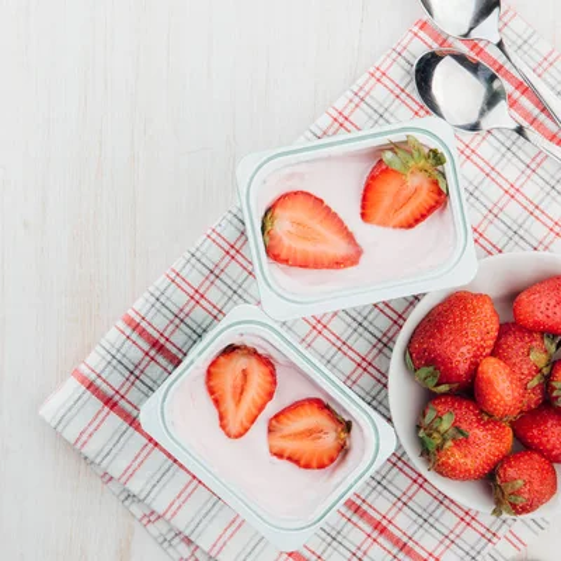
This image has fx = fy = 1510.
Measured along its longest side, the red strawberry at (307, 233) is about 4 cm.
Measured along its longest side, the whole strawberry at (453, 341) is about 5 cm.
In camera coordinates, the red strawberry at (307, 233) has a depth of 62 cm.
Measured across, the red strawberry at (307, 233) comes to 3 cm.
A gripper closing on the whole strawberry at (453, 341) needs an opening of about 3 cm.
